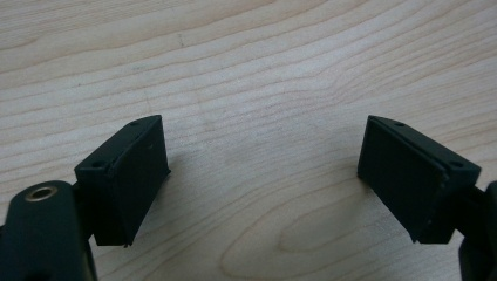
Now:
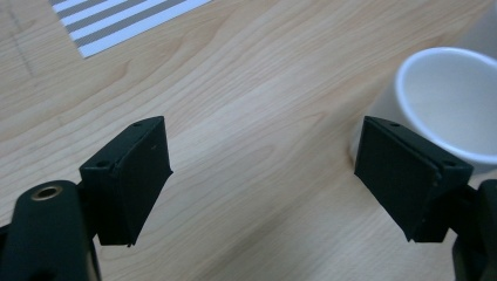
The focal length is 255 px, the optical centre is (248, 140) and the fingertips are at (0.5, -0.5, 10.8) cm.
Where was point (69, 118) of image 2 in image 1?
[194, 41]
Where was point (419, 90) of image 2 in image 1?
out of view
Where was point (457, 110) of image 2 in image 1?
out of view
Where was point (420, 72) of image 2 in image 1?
out of view
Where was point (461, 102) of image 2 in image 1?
out of view
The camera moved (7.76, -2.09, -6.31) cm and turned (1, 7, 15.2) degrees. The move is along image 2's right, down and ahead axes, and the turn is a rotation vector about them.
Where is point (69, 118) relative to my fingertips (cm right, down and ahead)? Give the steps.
In image 1: (194, 41)
Lens distortion: small
Without the rotation = (194, 41) rotated by (-1, -7, -15.2) degrees = (136, 65)
Shift in x = 136 - 69 = 67 px
Pixels from centre = 136 - 248 = -112 px
Depth = (focal length * move right - pixels from centre * move ahead) / shift = (255 * 7.76 - (-112) * (-6.31)) / 67 = (1978.8 - 706.72) / 67 = 1272.08 / 67 = 19.0 cm
Right of the camera: about -13.5 cm
Down from the camera: about -1.7 cm
From the fingertips = (right, down, depth) - fingertips = (-13.5, -1.7, 19.0) - (0.5, -0.5, 10.8) = (-14.0, -1.2, 8.2) cm
Is that point where the fingertips would close? no
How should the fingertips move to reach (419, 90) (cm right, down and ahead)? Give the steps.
In image 1: out of view, so can't triangulate
Depth: about 13.1 cm
Right of the camera = (x - centre x) * depth / focal length = (419 - 248) * 13.1 / 255 = 8.8 cm
Down from the camera = (y - centre y) * depth / focal length = (90 - 140) * 13.1 / 255 = -2.6 cm
From the fingertips = (right, down, depth) - fingertips = (8.8, -2.6, 13.1) - (0.5, -0.5, 10.8) = (8.3, -2.1, 2.3) cm
Is that point where the fingertips would close? no
